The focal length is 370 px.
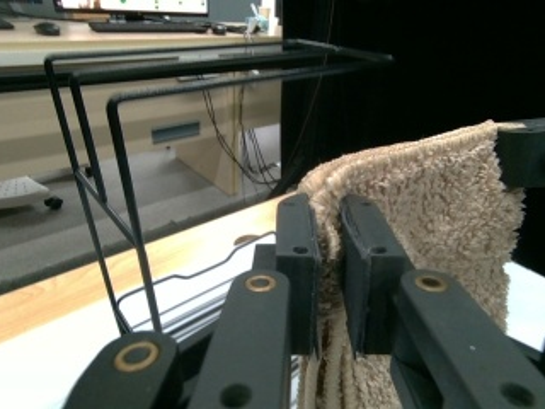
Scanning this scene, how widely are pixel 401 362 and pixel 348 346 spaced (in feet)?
0.071

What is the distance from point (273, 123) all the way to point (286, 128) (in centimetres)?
15.1

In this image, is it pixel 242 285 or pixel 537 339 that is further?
pixel 537 339

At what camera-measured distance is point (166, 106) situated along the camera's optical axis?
1.437 metres

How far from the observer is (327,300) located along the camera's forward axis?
91 mm

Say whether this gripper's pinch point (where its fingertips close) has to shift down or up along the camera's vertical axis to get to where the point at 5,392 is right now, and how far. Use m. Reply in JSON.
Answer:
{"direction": "down", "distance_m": 0.148}

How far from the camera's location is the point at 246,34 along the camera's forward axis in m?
1.546

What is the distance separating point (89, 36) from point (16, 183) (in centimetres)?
76.8

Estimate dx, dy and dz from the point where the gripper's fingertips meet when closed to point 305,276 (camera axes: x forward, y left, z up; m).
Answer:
(-0.036, 0.007, -0.008)

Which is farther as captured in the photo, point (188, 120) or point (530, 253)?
point (188, 120)

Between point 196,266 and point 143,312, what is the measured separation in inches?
3.51

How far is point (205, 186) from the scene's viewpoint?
6.266ft

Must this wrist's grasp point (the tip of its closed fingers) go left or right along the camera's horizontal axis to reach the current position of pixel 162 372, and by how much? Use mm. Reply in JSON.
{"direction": "left", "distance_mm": 30}

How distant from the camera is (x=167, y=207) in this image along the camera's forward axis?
171.8cm

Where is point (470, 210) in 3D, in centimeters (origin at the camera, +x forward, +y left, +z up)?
(13.8, -7.6, -0.2)

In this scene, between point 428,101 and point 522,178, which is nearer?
point 522,178

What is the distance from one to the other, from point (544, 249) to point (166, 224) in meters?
1.365

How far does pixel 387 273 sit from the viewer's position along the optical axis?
0.072 metres

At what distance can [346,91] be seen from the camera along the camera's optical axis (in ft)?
4.759

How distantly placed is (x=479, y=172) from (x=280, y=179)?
1725 mm

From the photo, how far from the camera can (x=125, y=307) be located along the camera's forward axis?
399 mm

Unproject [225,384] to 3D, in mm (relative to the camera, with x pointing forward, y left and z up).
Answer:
(49, 6, -24)

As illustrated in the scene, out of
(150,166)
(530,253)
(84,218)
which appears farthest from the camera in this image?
(150,166)

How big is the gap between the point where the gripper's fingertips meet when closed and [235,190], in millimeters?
1726

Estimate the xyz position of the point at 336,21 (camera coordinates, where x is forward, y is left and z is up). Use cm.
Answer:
(132.5, -23.1, 66.3)

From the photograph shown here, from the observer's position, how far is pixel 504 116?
3.415 ft

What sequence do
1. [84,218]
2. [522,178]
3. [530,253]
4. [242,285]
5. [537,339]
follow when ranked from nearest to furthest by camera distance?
[242,285], [522,178], [537,339], [530,253], [84,218]
